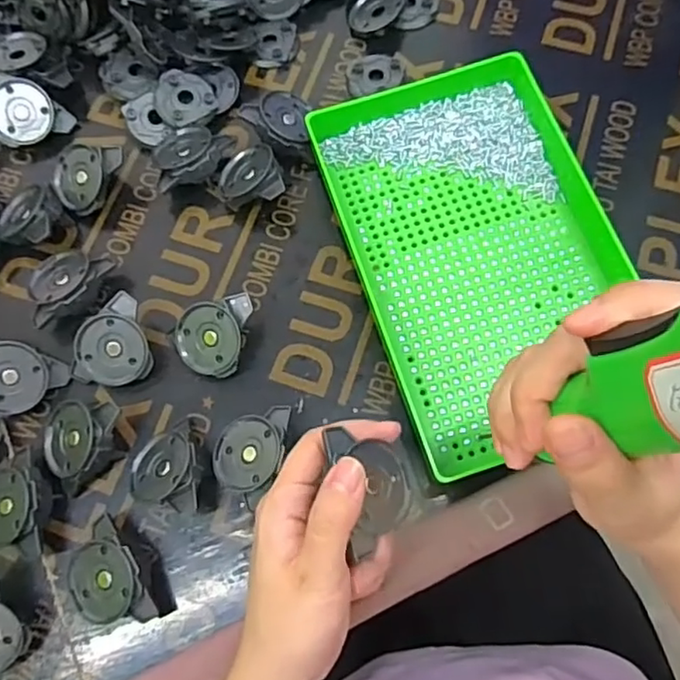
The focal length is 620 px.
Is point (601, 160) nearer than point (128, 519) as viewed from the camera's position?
No

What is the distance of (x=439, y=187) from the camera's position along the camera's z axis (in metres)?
0.41

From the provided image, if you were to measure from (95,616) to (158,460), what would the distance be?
0.279 ft

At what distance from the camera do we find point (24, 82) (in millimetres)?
430

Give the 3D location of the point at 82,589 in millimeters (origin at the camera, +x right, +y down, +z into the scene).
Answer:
(-139, 135, 337)

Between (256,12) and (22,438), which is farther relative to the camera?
(256,12)

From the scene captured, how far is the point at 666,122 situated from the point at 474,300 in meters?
0.20

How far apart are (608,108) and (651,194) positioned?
0.230 feet

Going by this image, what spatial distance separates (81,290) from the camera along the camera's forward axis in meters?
0.39

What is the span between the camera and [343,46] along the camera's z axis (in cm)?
46.4

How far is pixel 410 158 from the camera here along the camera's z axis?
0.41 metres

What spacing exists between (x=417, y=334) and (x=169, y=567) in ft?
0.65

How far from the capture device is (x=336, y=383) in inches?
15.12

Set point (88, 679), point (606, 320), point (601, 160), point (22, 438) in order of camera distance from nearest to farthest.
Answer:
point (606, 320), point (88, 679), point (22, 438), point (601, 160)

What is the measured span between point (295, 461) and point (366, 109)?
0.25 m

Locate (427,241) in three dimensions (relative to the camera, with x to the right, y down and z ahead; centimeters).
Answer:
(5.6, -6.3, 39.7)

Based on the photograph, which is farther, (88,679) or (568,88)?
(568,88)

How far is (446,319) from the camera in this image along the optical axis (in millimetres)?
380

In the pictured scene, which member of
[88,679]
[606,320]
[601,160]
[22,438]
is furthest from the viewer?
[601,160]

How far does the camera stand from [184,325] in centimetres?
37.9

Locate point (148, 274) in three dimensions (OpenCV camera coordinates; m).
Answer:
(-0.126, -0.043, 0.413)

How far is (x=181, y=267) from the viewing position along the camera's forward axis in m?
0.41

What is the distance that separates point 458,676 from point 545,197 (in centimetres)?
32.3
